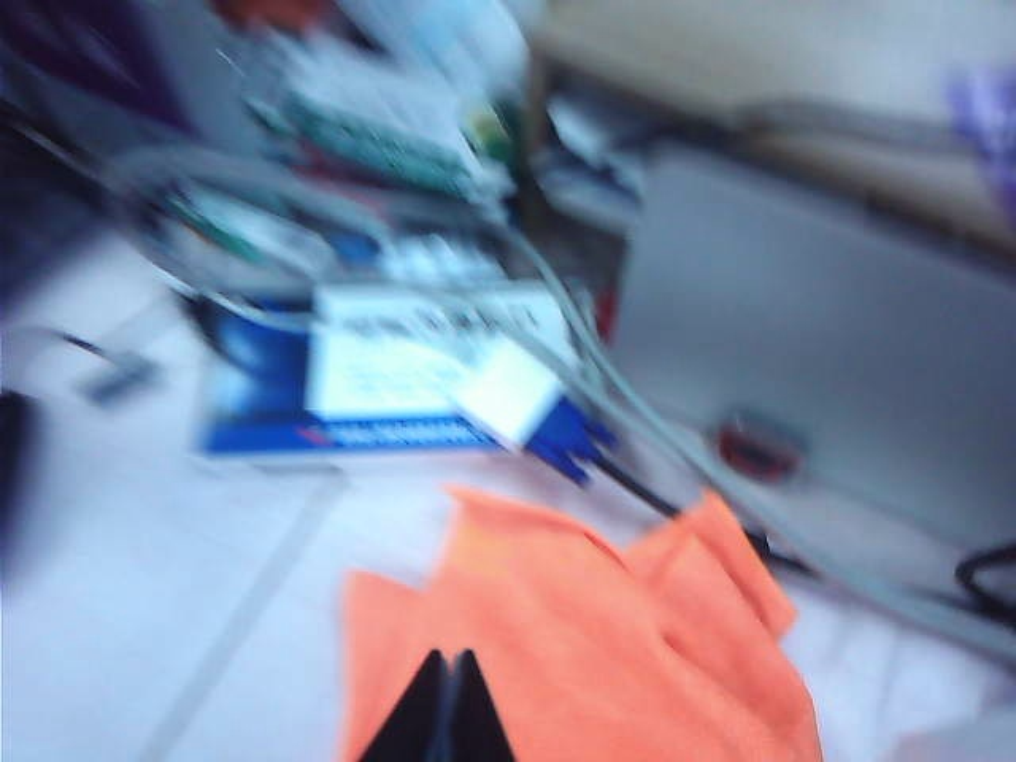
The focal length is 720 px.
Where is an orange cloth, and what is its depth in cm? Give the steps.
Position in the image: (640, 654)
Opposite edges: (346, 624), (786, 628)
Span in pixels = √((786 - 346)² + (628 - 624)²) = 440 px
Real span ≈ 19.0 cm
Distance = focal length · real span / span in pixels = 720 · 19.0 / 440 = 31.1 cm
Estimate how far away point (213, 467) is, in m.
0.36
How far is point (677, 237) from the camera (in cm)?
28.0
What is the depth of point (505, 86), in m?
0.40
